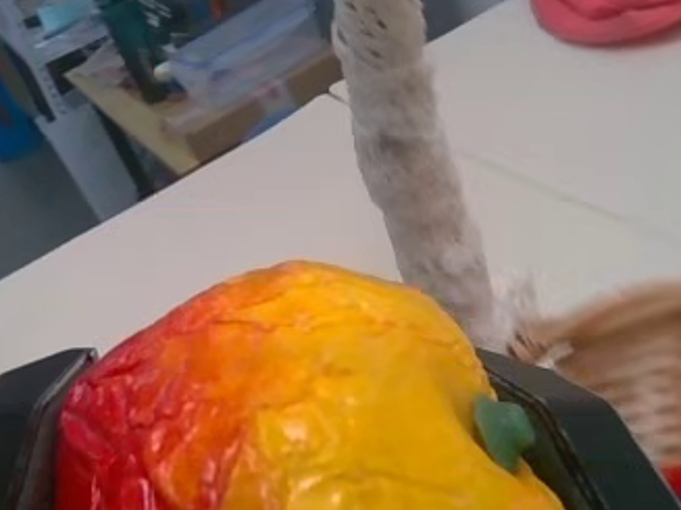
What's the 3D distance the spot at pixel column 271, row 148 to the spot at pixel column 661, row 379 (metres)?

about 0.497 m

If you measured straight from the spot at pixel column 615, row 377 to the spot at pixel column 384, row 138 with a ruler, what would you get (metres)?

about 0.095 m

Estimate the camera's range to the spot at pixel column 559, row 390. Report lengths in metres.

about 0.084 m

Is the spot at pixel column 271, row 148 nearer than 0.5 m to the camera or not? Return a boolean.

false

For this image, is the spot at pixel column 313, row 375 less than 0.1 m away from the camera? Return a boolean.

true

